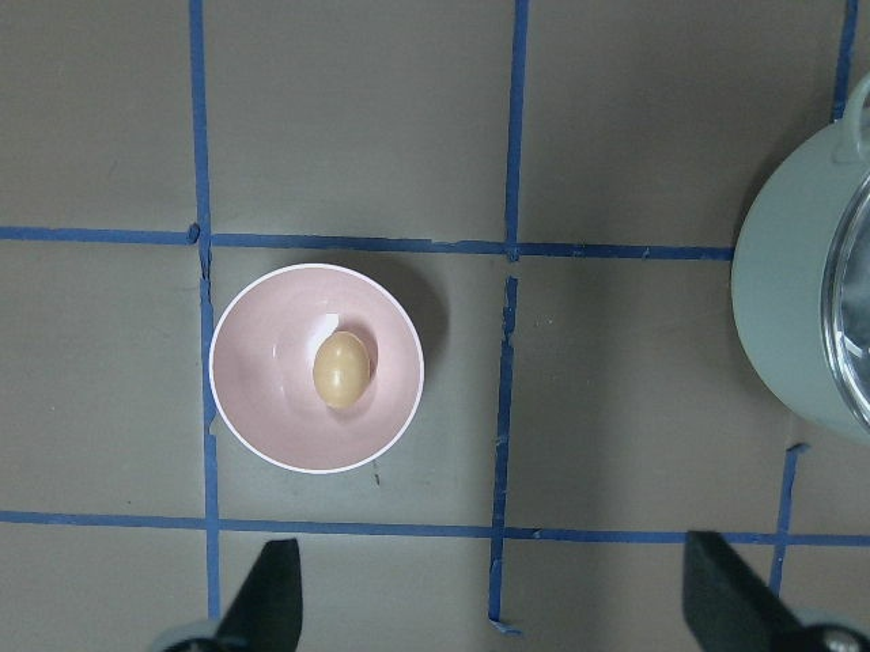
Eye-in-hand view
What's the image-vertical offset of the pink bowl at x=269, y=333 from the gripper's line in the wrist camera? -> up by 0.018 m
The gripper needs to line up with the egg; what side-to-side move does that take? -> left by 0.084 m
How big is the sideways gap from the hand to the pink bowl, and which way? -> left by 0.145 m
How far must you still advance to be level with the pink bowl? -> 0.334 m
